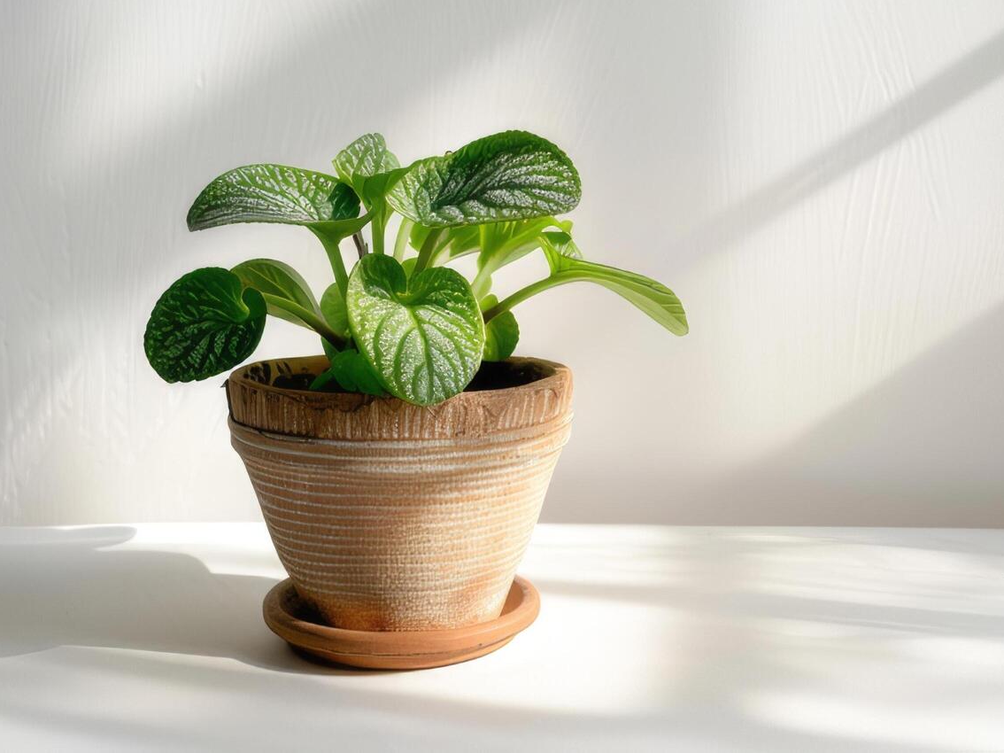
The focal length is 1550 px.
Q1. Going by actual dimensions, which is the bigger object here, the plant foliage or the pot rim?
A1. the plant foliage

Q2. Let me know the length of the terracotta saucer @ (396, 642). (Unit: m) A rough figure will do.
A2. 0.11 m

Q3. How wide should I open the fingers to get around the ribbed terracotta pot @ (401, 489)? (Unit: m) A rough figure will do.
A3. 0.12 m

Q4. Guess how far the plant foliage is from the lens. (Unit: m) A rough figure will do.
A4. 0.61 m

